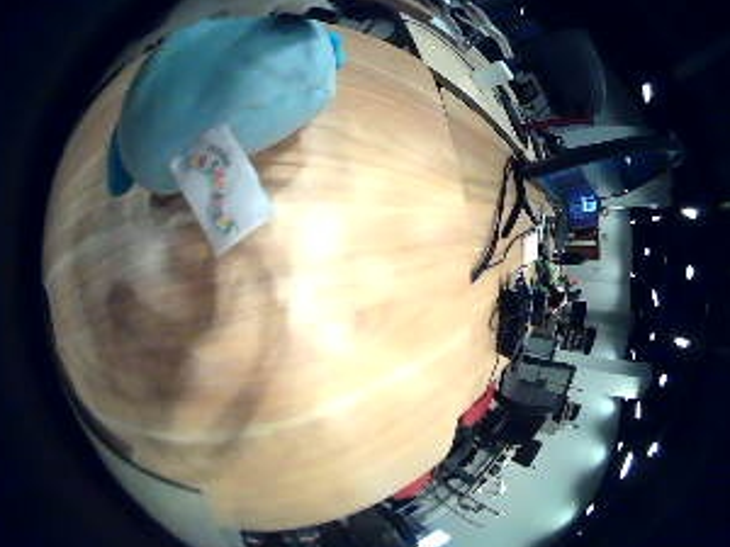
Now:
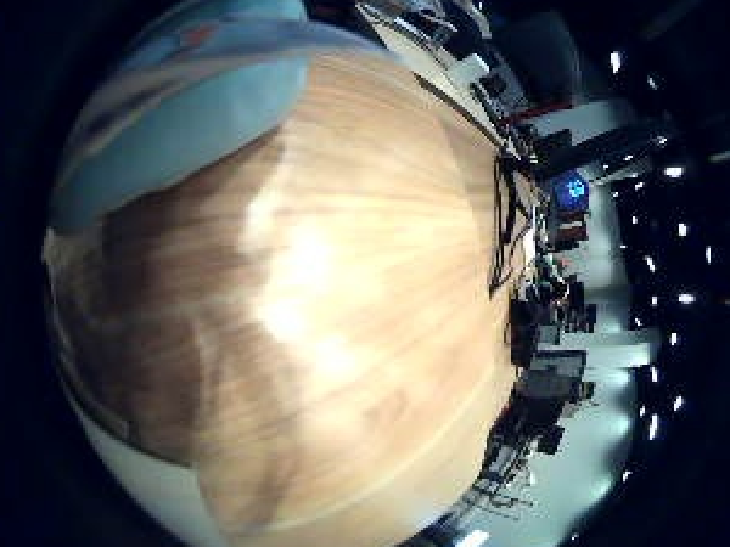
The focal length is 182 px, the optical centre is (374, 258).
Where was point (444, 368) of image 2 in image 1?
[419, 304]
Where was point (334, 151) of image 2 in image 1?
[360, 134]
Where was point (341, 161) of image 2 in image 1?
[363, 141]
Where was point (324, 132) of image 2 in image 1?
[355, 121]
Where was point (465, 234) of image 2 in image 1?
[453, 209]
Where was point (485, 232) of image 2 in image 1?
[480, 220]
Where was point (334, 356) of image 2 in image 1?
[341, 257]
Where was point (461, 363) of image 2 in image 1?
[435, 308]
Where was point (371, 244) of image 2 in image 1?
[375, 195]
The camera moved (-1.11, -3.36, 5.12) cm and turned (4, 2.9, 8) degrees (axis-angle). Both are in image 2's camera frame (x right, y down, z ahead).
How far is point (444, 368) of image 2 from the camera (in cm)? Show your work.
Match in image 1: (419, 304)
Lens distortion: too large to triangulate
Estimated depth ≈ 12.2 cm
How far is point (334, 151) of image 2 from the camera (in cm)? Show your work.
Match in image 1: (360, 134)
Lens distortion: too large to triangulate
Estimated depth ≈ 9.2 cm
